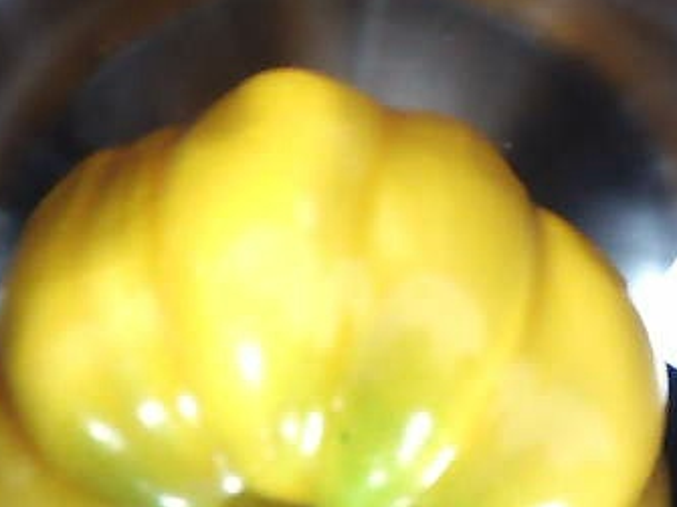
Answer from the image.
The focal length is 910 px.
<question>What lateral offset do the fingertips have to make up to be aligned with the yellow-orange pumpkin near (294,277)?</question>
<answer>0.2 cm to the left</answer>
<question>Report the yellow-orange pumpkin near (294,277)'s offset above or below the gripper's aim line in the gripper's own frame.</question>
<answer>3.7 cm up</answer>
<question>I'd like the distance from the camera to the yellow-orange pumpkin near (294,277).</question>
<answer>Around 7.2 cm</answer>
